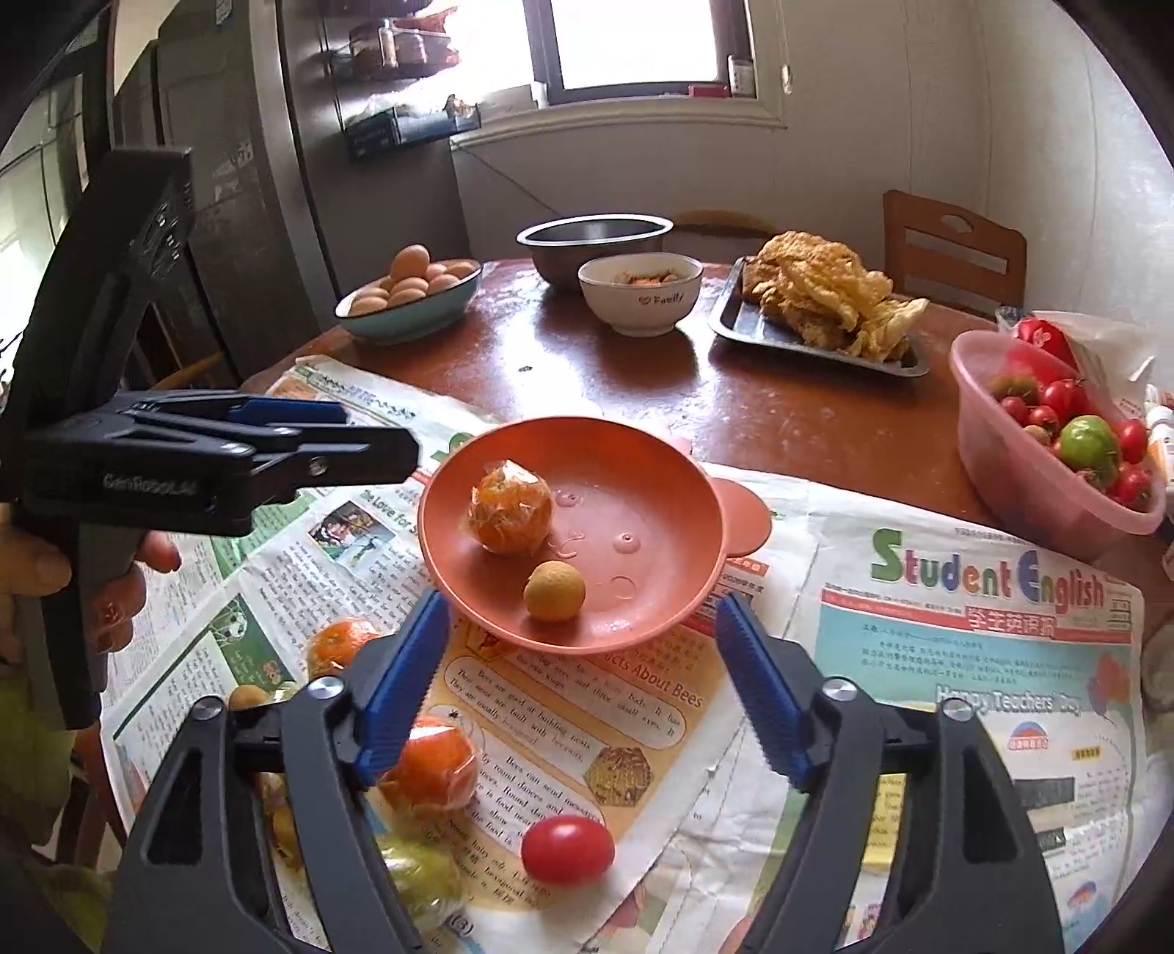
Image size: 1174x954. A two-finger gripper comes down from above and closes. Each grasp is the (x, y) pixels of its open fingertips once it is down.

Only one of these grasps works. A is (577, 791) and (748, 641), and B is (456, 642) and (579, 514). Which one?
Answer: B

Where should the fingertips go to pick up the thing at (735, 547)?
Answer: [[435, 649], [578, 552]]

